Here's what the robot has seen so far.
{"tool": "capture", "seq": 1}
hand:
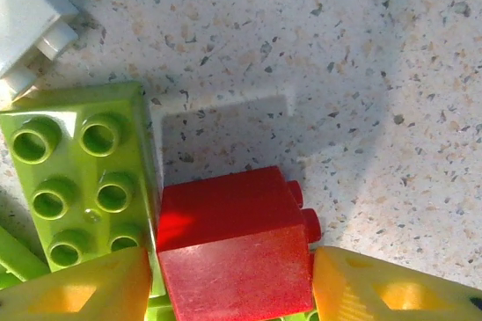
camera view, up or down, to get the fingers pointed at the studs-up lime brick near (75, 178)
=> Up
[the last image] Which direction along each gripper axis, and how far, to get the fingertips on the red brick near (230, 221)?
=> Left by 0.0 inches, up by 0.4 inches, forward by 0.2 inches
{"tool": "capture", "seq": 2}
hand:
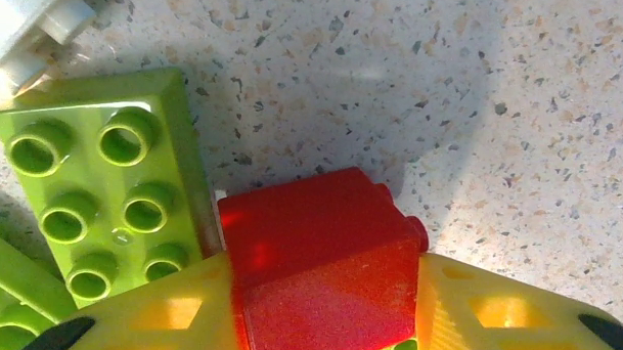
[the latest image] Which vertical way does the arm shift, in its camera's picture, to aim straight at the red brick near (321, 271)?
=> Up
